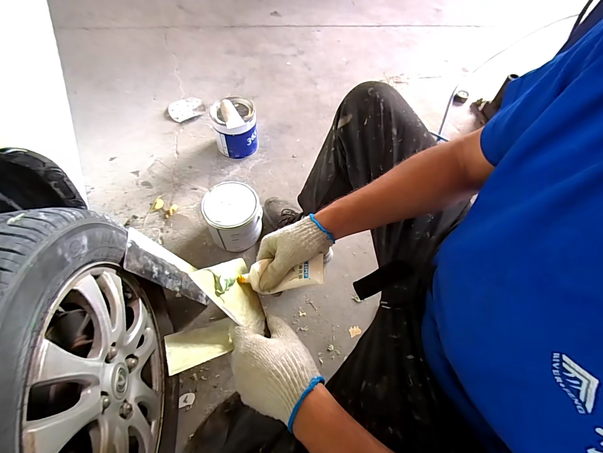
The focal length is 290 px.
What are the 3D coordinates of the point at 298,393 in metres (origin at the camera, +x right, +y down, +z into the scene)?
(-0.003, 0.173, 0.295)

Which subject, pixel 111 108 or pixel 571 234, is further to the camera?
pixel 111 108

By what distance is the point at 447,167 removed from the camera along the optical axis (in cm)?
37.7

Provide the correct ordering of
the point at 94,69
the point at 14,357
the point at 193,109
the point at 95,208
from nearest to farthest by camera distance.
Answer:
the point at 14,357 < the point at 95,208 < the point at 193,109 < the point at 94,69

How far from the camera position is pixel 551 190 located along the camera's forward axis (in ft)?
0.724

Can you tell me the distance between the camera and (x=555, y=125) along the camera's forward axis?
0.229 metres

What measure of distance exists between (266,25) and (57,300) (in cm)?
166.6

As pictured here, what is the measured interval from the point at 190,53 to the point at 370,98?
1230mm

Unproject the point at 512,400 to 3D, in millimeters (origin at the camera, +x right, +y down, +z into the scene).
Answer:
(165, 137, 224)

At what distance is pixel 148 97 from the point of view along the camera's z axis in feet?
3.995

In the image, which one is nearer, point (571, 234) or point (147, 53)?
point (571, 234)

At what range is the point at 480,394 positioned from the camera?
0.260 meters

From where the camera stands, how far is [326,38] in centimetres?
147.5

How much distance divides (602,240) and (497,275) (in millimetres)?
84

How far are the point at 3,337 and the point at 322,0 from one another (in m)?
2.092

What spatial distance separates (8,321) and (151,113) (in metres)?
1.108

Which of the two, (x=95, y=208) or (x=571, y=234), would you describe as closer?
(x=571, y=234)

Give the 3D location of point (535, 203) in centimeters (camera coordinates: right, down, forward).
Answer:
(19.0, -1.9, 23.3)

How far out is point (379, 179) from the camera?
0.411 m

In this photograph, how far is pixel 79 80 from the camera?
1263 mm

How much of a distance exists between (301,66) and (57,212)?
1.256 meters

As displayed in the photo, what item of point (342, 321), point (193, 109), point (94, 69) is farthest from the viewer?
point (94, 69)

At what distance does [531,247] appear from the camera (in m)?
0.225
